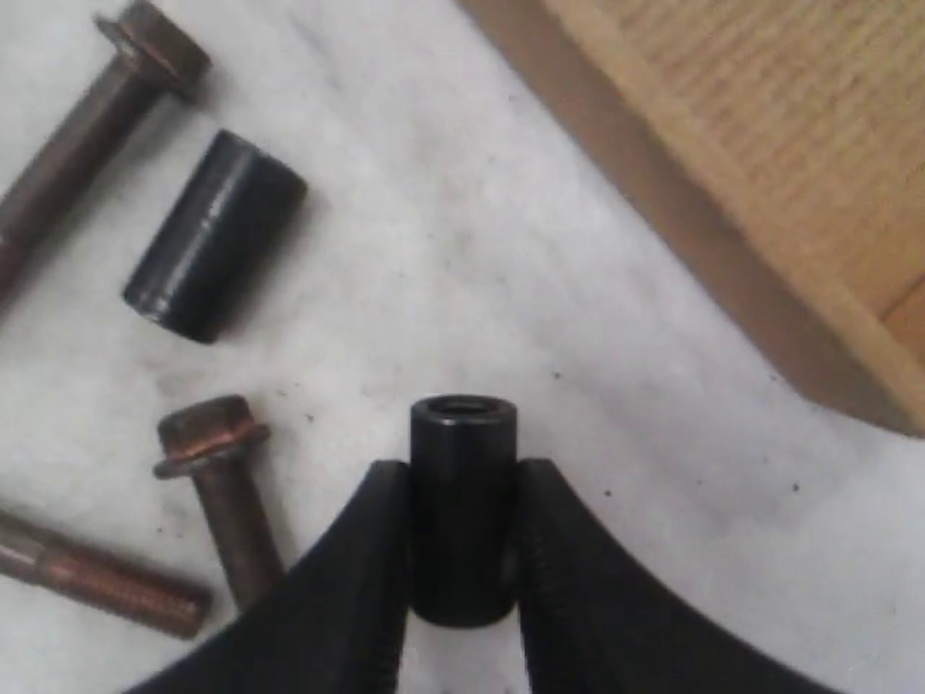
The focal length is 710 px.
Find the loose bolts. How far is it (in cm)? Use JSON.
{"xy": [224, 493], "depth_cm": 11.9}
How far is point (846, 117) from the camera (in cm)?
13.9
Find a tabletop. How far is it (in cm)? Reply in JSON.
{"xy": [435, 217], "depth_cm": 13.5}
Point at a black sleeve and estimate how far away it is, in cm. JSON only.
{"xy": [460, 435], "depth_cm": 10.4}
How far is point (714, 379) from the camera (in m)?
0.138
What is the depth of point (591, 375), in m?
0.136
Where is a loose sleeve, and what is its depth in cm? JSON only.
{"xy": [211, 236], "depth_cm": 11.7}
